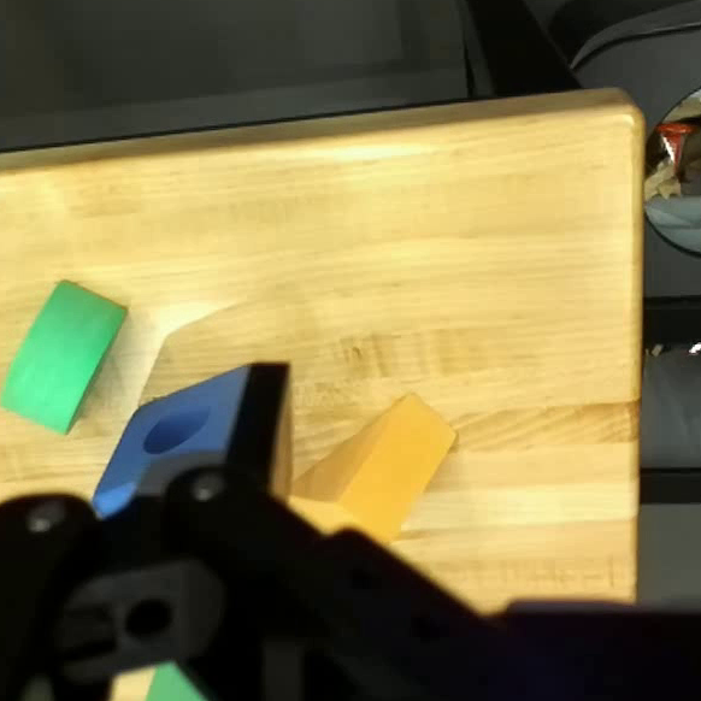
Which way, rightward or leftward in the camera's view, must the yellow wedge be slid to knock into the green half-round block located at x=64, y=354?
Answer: Leftward.
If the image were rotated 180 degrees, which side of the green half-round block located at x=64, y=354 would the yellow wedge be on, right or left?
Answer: Left.
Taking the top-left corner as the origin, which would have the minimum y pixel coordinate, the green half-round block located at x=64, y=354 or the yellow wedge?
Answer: The green half-round block.
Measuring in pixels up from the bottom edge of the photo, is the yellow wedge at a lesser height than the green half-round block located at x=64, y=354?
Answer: Yes.
